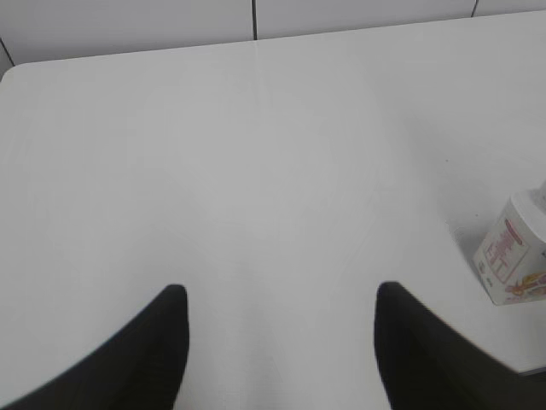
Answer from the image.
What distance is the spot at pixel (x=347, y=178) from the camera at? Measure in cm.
48.3 cm
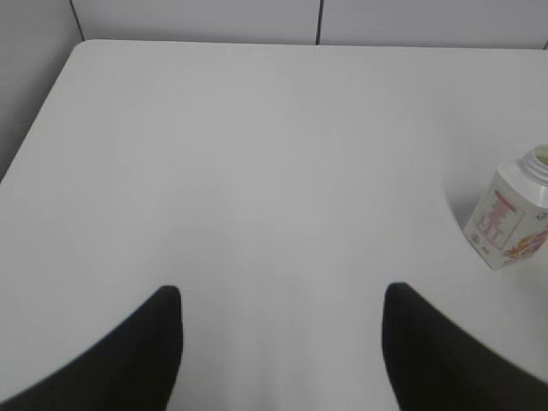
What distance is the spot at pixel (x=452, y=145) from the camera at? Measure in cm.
53.6 cm
